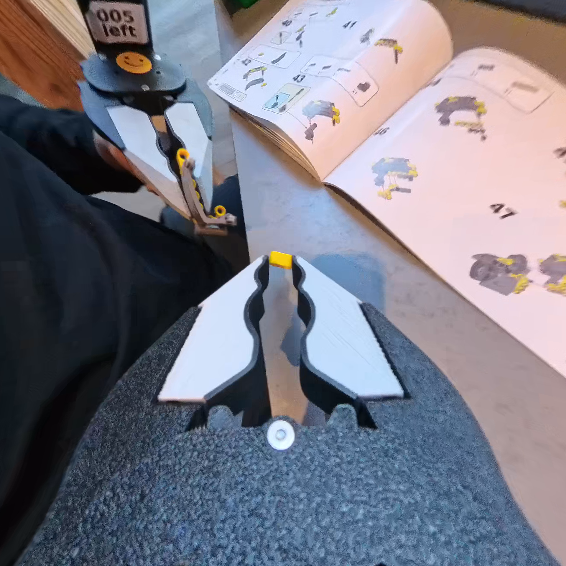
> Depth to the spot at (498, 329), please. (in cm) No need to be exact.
13 centimetres
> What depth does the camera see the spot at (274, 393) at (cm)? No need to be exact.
16 centimetres
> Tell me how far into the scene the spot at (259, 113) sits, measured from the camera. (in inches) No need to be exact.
7 inches
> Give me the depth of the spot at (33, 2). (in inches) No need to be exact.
18 inches
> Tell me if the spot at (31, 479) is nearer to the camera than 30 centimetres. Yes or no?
Yes
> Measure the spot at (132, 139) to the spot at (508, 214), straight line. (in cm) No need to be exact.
25 centimetres
